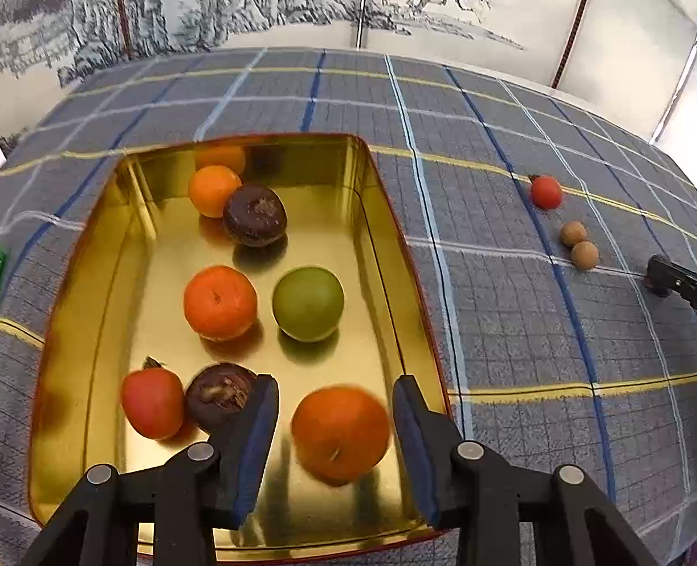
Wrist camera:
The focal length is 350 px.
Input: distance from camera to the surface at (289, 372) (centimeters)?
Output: about 17.7 cm
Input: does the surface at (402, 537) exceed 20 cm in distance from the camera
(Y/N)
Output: N
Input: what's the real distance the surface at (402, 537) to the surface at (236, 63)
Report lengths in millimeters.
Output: about 581 mm
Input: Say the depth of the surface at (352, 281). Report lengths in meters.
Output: about 0.215 m
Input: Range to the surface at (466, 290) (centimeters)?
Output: about 21.9 cm
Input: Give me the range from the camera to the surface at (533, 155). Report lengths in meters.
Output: about 0.349 m
